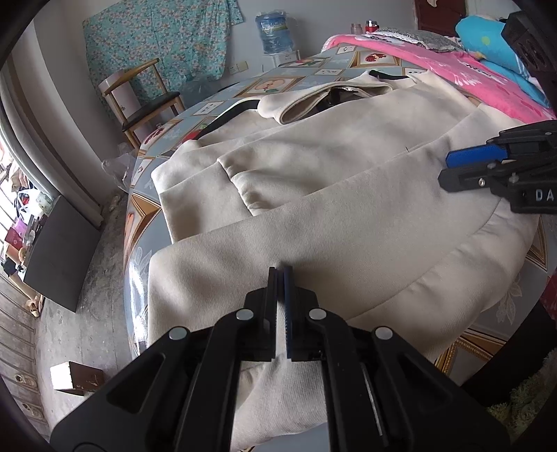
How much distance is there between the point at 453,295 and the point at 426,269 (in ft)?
0.083

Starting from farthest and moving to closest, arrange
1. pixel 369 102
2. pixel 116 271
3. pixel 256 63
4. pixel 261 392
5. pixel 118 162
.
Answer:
1. pixel 256 63
2. pixel 118 162
3. pixel 116 271
4. pixel 369 102
5. pixel 261 392

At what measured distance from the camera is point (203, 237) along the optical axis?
0.422ft

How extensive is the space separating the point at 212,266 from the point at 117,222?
1.335 meters

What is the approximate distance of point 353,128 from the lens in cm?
21.0

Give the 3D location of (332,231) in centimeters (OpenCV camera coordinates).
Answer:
(3.1, 0.6, 12.4)

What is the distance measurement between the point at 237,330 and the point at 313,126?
218mm

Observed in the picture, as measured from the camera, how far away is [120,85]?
932 mm

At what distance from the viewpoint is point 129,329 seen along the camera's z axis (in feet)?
0.488

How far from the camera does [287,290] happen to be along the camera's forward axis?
0.315 feet

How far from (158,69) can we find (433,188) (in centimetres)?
198.1

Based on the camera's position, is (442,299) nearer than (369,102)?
Yes

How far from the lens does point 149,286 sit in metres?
0.123

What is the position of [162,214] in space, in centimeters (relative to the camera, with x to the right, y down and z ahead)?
(-13.1, -0.8, 21.3)

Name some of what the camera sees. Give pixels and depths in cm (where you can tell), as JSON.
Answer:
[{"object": "patterned tablecloth", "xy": [279, 85], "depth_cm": 39.3}, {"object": "pink blanket", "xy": [453, 70]}]

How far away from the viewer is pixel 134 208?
251 millimetres

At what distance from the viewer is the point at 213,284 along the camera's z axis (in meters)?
0.119

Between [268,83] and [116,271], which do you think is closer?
[268,83]
